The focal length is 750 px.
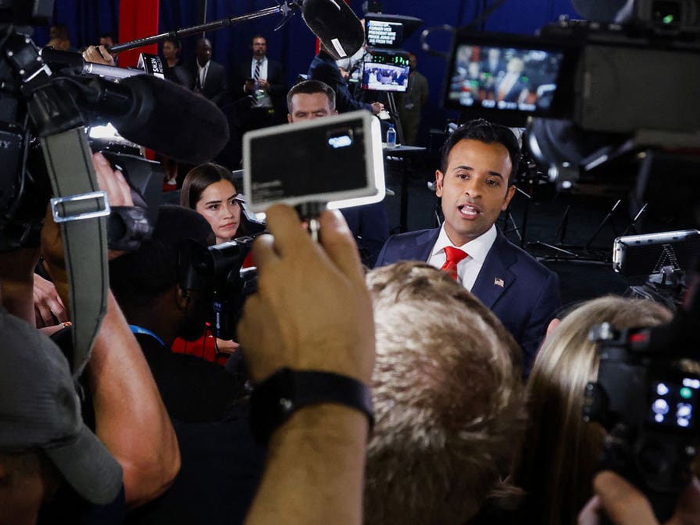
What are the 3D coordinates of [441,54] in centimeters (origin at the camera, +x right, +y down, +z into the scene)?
(10, -24, 87)

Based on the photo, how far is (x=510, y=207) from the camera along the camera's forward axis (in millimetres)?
8725

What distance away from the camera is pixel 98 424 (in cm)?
118

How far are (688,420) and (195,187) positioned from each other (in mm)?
2562

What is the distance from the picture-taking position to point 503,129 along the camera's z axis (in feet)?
8.56

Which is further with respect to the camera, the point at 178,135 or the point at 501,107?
the point at 178,135

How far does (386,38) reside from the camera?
6021 mm

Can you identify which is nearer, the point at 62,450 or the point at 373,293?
the point at 62,450

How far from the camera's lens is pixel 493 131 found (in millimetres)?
2567

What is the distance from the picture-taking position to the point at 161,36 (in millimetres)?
3273

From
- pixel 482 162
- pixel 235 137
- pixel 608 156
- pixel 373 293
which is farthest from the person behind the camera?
pixel 235 137

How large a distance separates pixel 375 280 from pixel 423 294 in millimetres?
92

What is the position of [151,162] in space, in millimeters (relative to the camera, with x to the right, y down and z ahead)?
(-367, -185, 1375)

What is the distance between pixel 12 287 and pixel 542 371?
94 centimetres

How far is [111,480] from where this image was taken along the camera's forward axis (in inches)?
38.4

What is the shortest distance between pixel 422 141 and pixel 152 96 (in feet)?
35.6

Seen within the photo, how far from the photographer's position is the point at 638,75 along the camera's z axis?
746mm

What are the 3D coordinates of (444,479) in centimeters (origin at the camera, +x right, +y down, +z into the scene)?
(11, 25, 88)

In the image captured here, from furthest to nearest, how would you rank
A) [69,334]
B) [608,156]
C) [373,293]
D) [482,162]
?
[482,162], [69,334], [373,293], [608,156]

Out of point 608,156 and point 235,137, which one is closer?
point 608,156

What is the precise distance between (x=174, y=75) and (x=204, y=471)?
7898 millimetres

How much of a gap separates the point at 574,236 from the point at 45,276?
253 inches

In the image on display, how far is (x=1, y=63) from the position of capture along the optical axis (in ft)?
3.50
